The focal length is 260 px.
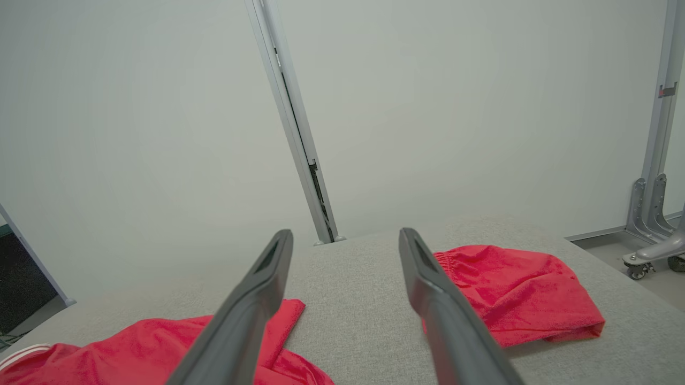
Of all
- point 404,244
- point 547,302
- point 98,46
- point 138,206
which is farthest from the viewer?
point 138,206

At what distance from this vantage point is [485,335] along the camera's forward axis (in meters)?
0.064

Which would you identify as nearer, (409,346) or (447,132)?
(409,346)

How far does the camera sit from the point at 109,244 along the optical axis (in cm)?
79.9

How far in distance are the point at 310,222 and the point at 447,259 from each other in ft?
1.779

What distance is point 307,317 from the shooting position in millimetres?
332

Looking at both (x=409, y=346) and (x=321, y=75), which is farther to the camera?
(x=321, y=75)

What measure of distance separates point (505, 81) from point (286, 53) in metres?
0.579

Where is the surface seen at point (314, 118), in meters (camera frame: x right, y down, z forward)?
(-0.071, -0.203, 0.727)

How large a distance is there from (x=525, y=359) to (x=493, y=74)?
0.685 metres

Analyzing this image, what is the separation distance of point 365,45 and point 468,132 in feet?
1.203

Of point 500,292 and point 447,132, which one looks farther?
point 447,132

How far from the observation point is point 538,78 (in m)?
0.672

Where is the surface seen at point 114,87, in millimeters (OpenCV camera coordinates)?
(-594, -276, 673)

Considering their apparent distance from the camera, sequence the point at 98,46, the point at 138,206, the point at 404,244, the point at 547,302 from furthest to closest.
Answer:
the point at 138,206 → the point at 98,46 → the point at 547,302 → the point at 404,244

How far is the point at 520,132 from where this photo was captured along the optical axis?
0.723 metres

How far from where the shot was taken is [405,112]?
2.355 feet

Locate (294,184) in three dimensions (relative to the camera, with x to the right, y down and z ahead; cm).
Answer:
(-13.4, -2.4, 76.8)

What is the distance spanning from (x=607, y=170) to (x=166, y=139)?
4.187 feet

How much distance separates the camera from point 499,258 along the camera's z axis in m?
0.307

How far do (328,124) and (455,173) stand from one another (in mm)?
393

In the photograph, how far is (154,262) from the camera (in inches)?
32.37

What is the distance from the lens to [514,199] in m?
0.792
